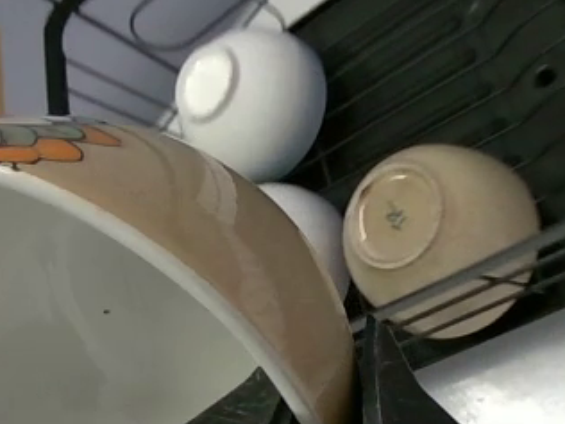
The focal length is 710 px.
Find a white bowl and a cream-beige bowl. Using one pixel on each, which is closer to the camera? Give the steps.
White bowl: at (251, 93), depth ~ 47.7 cm
Cream-beige bowl: at (437, 208), depth ~ 37.0 cm
Comparison: 37.0 < 47.7
Answer: cream-beige bowl
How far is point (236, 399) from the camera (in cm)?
9.8
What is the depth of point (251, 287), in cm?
10.0
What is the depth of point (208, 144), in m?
0.49
